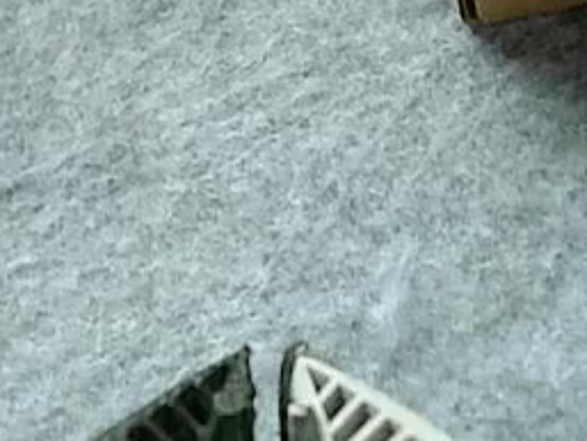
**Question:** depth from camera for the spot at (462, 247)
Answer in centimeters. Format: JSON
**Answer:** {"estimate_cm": 18.0}

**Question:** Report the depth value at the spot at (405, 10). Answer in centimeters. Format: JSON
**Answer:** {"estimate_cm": 20.4}

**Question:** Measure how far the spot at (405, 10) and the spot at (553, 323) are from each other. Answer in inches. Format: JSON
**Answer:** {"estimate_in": 2.8}

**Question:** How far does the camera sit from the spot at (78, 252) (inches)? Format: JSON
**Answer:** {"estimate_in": 8.0}

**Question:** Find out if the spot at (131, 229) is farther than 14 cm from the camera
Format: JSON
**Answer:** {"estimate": true}

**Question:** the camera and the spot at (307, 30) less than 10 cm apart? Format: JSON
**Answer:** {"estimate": false}

